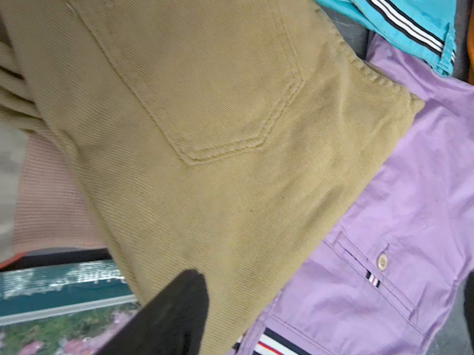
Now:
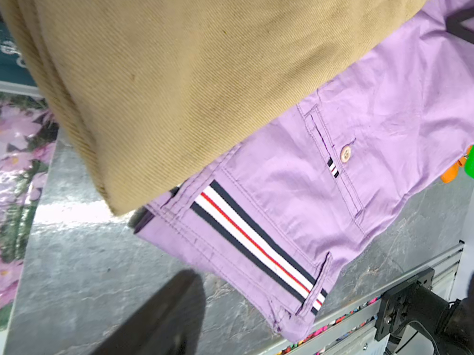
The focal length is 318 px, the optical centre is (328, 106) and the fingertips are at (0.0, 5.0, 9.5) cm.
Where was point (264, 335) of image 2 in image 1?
out of view
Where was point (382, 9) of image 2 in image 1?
[376, 141]
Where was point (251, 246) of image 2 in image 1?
out of view
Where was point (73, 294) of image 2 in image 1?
out of view
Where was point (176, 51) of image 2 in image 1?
[218, 245]
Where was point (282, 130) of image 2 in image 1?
[315, 265]
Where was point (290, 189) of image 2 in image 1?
[334, 314]
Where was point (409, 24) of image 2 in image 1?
[409, 131]
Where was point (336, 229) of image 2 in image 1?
[392, 337]
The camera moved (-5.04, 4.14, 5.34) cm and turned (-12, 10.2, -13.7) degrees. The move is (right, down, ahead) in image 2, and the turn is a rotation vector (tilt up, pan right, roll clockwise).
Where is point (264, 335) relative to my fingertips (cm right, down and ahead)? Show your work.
Same point in image 1: out of view, so can't triangulate
Depth ≈ 28.9 cm
Right of the camera ≈ -5.8 cm
Down from the camera ≈ 19.6 cm
Offset = (right, down, depth) - fingertips = (-5.8, 19.6, 28.9) - (0.0, 5.0, 9.5) = (-5.8, 14.6, 19.4) cm
Between the fingers? no
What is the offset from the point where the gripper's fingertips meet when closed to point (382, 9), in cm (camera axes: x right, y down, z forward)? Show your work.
Same point in image 1: (376, 141)
Lens distortion: small, but non-square pixels can throw off triangulation
Depth ≈ 24.0 cm
Right of the camera ≈ 4.1 cm
Down from the camera ≈ -6.8 cm
Offset = (right, down, depth) - fingertips = (4.1, -6.8, 24.0) - (0.0, 5.0, 9.5) = (4.1, -11.8, 14.5) cm
Between the fingers? no
